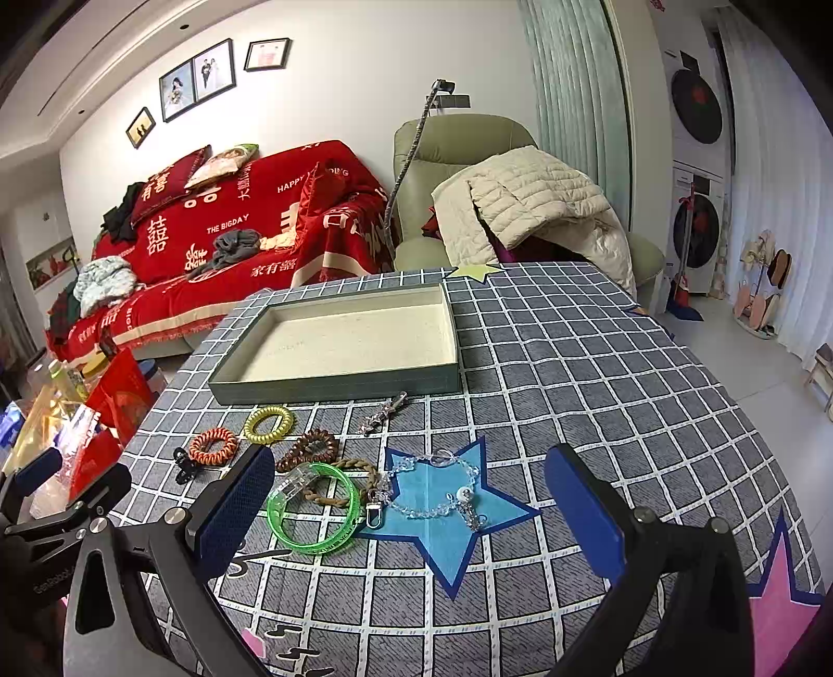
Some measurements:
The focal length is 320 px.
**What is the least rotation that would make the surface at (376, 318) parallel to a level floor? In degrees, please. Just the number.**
1

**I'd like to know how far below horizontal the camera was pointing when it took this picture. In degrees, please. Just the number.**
31

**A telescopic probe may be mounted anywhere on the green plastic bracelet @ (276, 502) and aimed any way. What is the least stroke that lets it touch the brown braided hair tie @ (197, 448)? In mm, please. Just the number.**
84

